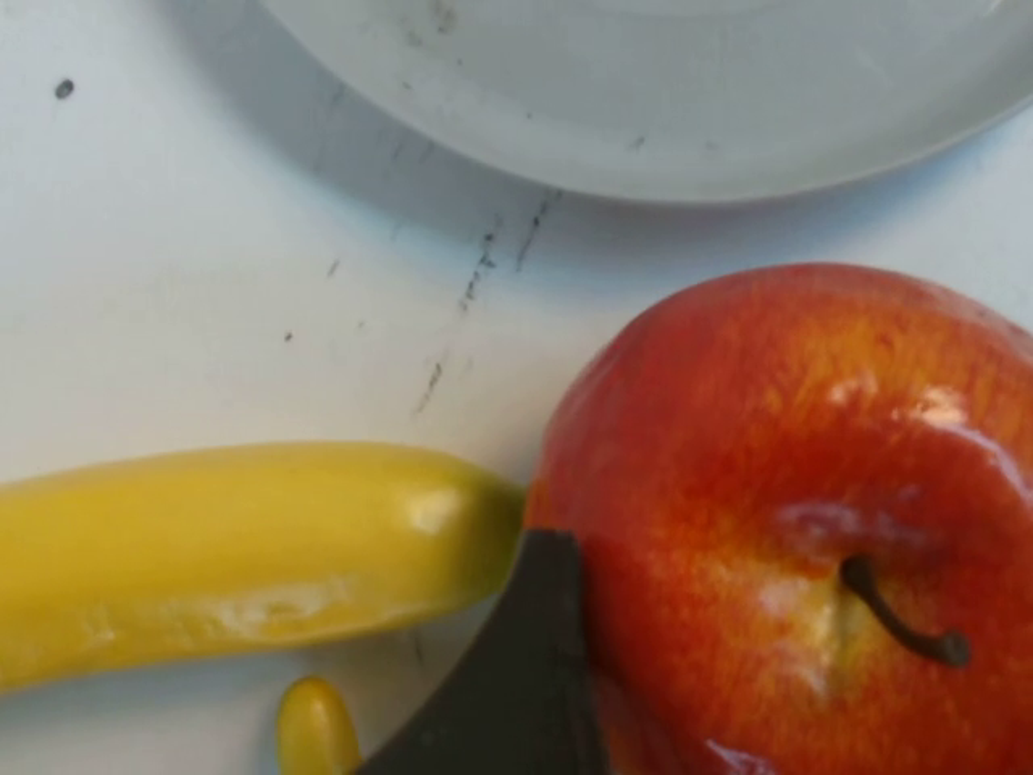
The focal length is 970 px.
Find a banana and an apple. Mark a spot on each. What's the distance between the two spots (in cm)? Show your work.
Banana: pixel (231, 549), depth ≈ 15.7 cm
Apple: pixel (786, 469), depth ≈ 10.2 cm
Offset across the image ≈ 7.6 cm
Depth offset = 15.7 − 10.2 = 5.5 cm
Total distance = √(offset across the image² + depth offset²) = √(7.6² + 5.5²) = 9.4 cm
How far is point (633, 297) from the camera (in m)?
0.181
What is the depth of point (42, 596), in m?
0.160
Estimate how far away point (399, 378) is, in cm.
18.6
